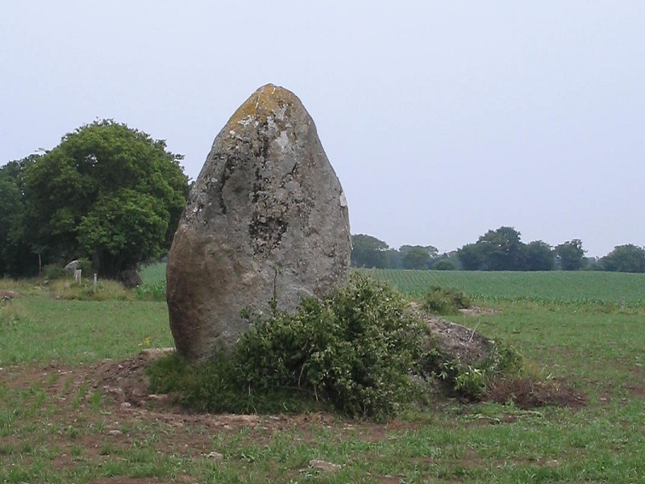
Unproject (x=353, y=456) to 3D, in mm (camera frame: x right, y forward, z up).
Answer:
(278, 7250, -1918)

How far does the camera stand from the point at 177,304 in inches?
419

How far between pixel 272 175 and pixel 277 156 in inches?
10.8

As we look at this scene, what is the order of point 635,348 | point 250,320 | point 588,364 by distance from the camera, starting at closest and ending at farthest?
point 250,320 < point 588,364 < point 635,348

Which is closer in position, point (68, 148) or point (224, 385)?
point (224, 385)

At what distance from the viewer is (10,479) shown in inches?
243

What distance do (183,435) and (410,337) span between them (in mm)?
4225

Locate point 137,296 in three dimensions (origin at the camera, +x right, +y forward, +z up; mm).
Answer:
(-8413, 36781, -2474)

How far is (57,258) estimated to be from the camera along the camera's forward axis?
184ft

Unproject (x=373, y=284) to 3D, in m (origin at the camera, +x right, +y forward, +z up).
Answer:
(0.72, 11.32, -0.59)

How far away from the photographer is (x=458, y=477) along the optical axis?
6621 millimetres

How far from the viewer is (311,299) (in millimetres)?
10820

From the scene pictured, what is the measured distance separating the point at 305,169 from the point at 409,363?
3.01m

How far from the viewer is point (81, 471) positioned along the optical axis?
6500mm

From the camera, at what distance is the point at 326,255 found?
1117 centimetres

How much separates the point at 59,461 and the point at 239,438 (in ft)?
6.03

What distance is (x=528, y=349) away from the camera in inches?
701

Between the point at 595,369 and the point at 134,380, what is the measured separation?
853cm

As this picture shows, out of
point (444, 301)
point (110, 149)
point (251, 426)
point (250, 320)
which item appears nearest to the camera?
point (251, 426)

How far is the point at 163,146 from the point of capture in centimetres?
5272

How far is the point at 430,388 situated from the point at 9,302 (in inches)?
704

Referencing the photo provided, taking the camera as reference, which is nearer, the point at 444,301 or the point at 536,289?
the point at 444,301
